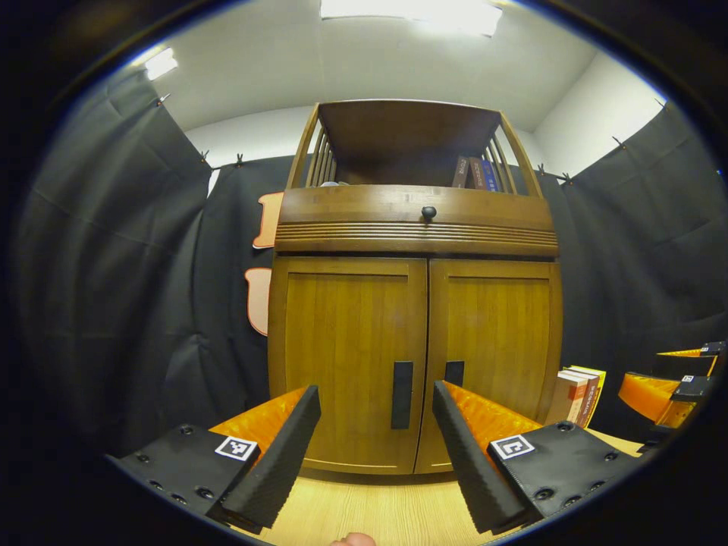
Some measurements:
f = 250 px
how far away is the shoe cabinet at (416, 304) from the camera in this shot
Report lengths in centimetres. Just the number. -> 39.0
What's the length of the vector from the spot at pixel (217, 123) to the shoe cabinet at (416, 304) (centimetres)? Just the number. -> 294.7
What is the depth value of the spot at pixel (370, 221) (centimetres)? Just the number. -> 42.4
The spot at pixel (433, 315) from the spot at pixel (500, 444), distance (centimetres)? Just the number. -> 32.9
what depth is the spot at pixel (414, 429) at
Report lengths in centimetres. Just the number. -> 35.0
